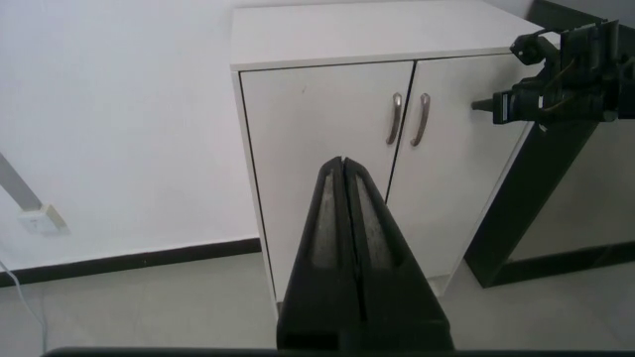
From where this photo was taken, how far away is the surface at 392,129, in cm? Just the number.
52.0
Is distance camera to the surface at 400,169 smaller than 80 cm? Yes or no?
yes
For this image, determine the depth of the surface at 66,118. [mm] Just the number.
731
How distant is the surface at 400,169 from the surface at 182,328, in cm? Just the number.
82.4
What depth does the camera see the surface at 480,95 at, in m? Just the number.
0.534
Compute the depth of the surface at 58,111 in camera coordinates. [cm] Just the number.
71.8
